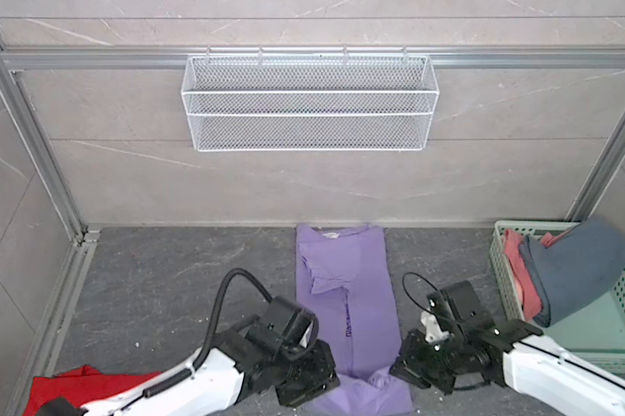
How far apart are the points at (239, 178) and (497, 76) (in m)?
0.56
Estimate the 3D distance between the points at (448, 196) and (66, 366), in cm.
89.5
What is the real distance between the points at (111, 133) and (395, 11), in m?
0.60
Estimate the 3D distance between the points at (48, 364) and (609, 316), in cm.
113.4
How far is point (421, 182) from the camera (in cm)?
117.5
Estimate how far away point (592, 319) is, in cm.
106.7
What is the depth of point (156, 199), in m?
1.20
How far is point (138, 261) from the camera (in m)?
1.17
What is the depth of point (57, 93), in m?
1.00
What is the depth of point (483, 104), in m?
1.03
